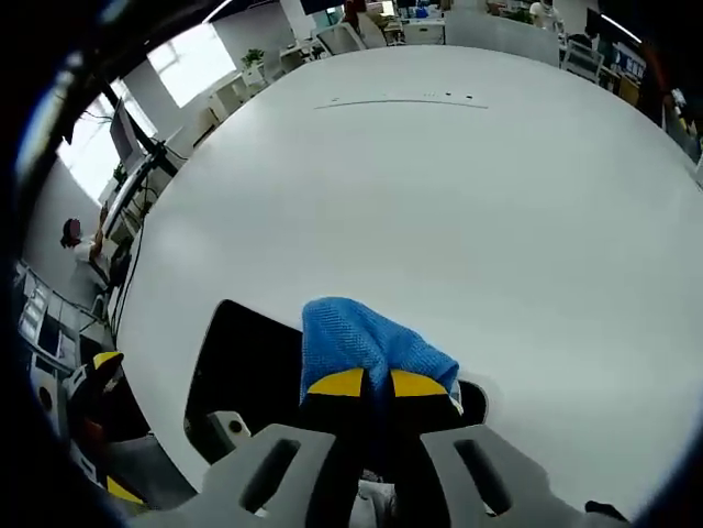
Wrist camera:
From where this photo was taken, how far away is the crumpled blue knitted cleaning cloth? Reply in plain English.
Answer:
The crumpled blue knitted cleaning cloth is at a depth of 0.109 meters.
Depth to the spot at column 497, row 316, please. Reply in plain English.
Answer:
The depth of the spot at column 497, row 316 is 0.129 meters.
